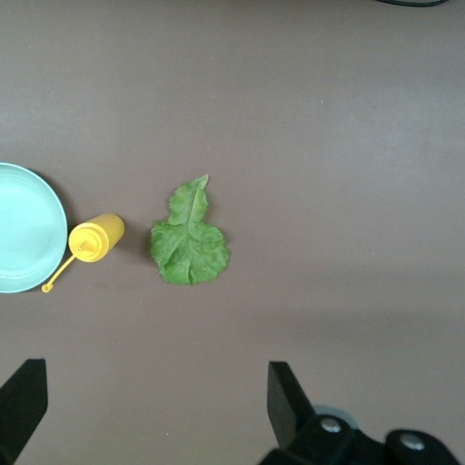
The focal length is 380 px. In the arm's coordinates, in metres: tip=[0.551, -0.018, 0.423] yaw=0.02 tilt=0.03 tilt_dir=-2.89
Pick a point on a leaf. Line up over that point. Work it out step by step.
Leaf: at (190, 252)
Going straight down, the gripper lands at: (183, 238)
Offset right in the image ≈ 0.011 m
Offset up in the image ≈ -0.021 m
Image right, in the arm's axes = (cos(yaw), sin(yaw)) = (cos(0.02), sin(0.02)) = (1.000, 0.020)
Image up, in the arm's axes = (-sin(yaw), cos(yaw)) = (-0.020, 1.000)
Move = offset right * image right + offset up * image up = 0.011 * (1.000, 0.020) + (-0.021) * (-0.020, 1.000) = (0.011, -0.021) m
Target = tip + move = (0.551, -0.018) + (0.011, -0.021) = (0.562, -0.039) m
Length of the move = sqrt(0.011^2 + (-0.021)^2) = 0.024 m
Already lined up (within 0.02 m)? 0.024 >= 0.02, so no
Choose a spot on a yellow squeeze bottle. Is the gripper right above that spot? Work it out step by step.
Yellow squeeze bottle: at (93, 238)
Going straight down, the gripper lands at: (183, 238)
Offset right in the image ≈ -0.101 m
Offset up in the image ≈ 0.021 m
Image right, in the arm's axes = (cos(yaw), sin(yaw)) = (cos(0.02), sin(0.02)) = (1.000, 0.020)
Image up, in the arm's axes = (-sin(yaw), cos(yaw)) = (-0.020, 1.000)
Move = offset right * image right + offset up * image up = -0.101 * (1.000, 0.020) + 0.021 * (-0.020, 1.000) = (-0.101, 0.019) m
Target = tip + move = (0.551, -0.018) + (-0.101, 0.019) = (0.450, 0.001) m
Length of the move = sqrt((-0.101)^2 + 0.019^2) = 0.103 m
Lined up (within 0.02 m)? 0.103 >= 0.02, so no
